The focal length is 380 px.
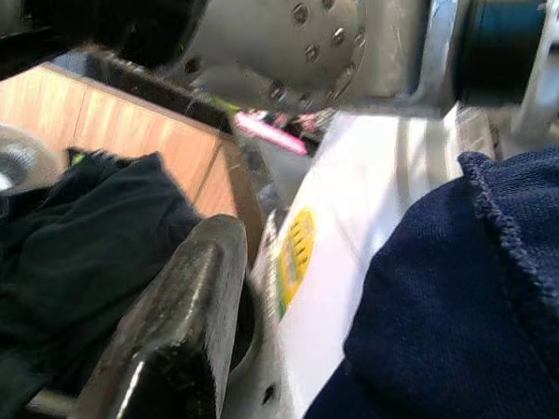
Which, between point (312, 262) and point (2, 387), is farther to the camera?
point (312, 262)

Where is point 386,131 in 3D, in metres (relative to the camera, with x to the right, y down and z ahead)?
(0.075, -0.054, 0.260)

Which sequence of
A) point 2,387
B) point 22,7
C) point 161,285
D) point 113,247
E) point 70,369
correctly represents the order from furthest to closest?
point 113,247 → point 70,369 → point 2,387 → point 22,7 → point 161,285

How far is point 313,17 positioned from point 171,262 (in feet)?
0.266

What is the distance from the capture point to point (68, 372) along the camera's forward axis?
0.266 m

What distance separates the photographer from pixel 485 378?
0.067m

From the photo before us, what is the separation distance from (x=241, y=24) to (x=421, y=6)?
2.40 inches

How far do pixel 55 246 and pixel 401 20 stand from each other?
0.319 m

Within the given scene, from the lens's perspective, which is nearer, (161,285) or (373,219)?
(161,285)

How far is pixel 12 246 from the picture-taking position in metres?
0.316

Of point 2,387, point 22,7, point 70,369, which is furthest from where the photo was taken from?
point 70,369

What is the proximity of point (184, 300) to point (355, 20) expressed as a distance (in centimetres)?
9.9

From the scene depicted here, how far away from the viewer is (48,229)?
329 mm

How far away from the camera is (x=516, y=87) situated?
0.133m

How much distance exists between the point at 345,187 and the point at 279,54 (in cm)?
18.7

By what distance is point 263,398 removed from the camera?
29.6 cm

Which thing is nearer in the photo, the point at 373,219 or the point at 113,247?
the point at 373,219

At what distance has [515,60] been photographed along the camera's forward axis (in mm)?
125

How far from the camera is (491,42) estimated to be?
123 mm

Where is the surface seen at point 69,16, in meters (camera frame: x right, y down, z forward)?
(-0.052, -0.048, 0.092)

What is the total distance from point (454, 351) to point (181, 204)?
35.9 cm

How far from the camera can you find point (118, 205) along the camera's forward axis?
36.0 centimetres

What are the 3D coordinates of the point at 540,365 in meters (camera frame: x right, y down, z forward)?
(0.044, 0.026, 0.063)
